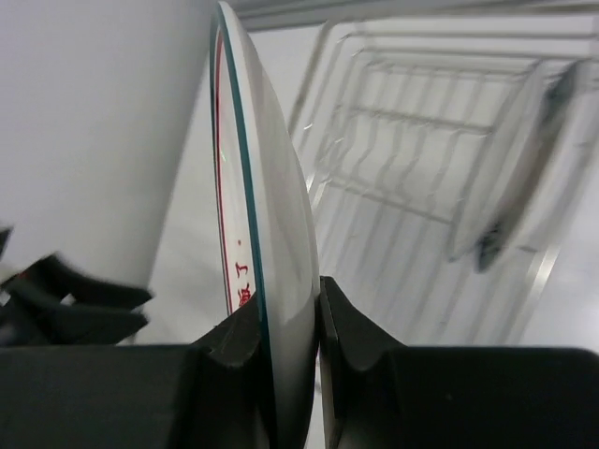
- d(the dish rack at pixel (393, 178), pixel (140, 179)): 24.1 in.
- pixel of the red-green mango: Not found.
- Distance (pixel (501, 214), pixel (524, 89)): 5.5 in.
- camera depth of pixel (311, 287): 4.3 in.
